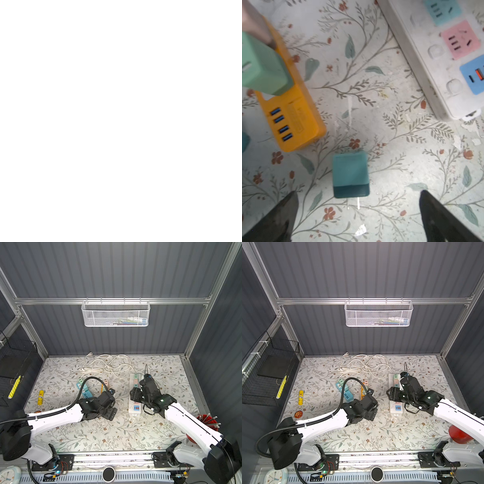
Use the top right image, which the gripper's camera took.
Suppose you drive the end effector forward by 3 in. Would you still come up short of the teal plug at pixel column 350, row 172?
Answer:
No.
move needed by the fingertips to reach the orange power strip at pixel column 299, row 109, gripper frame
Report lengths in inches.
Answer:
Move the gripper 2.6 in to the left, 1.2 in up and 3.3 in forward.
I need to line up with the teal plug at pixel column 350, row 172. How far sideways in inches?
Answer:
0.3 in to the left or so.
